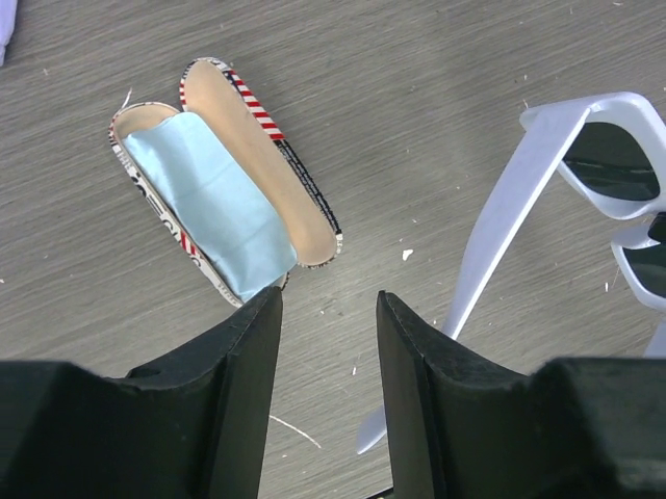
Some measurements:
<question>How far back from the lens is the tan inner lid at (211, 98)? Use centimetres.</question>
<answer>approximately 27.1 cm</answer>
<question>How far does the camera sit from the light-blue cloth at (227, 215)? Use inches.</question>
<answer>approximately 11.4 in</answer>
